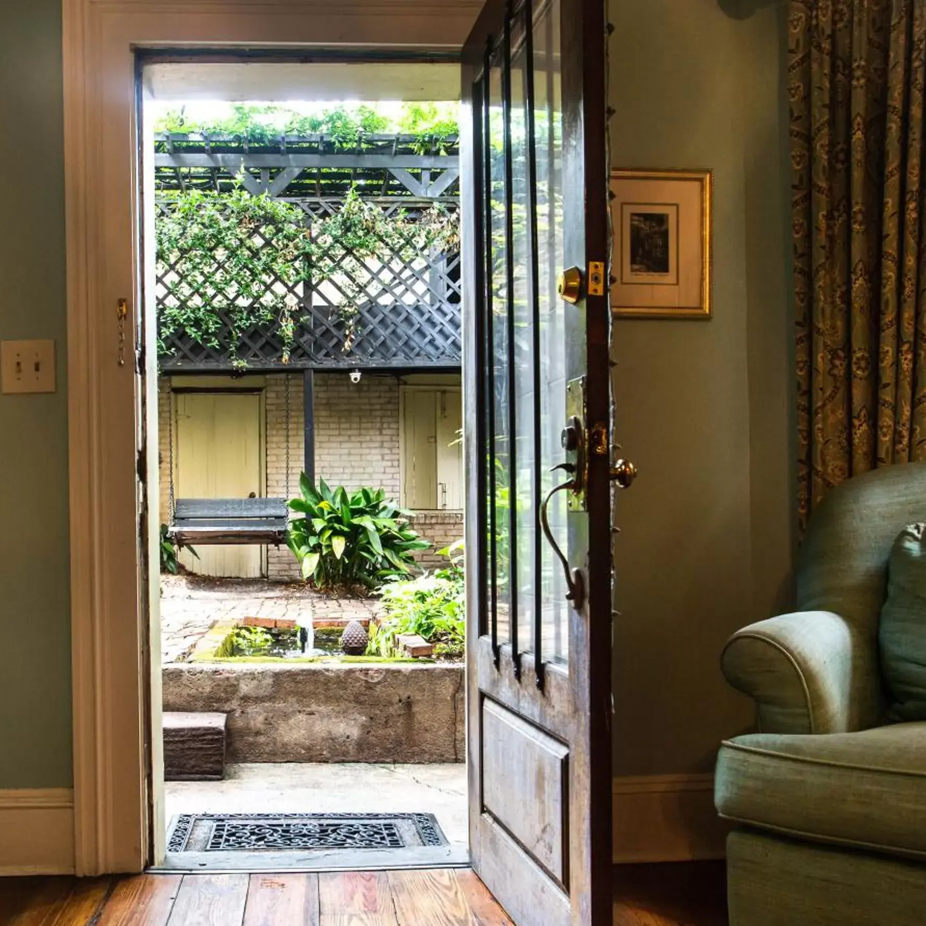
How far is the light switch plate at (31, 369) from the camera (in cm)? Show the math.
Opposite edges: (1, 366), (55, 366)
Real size ≈ 12.8 cm
Size in pixels = 55 - 1 = 54 px
Focal length ≈ 850 px
Depth = focal length * real size / size in pixels = 850 * 12.8 / 54 = 201.5 cm
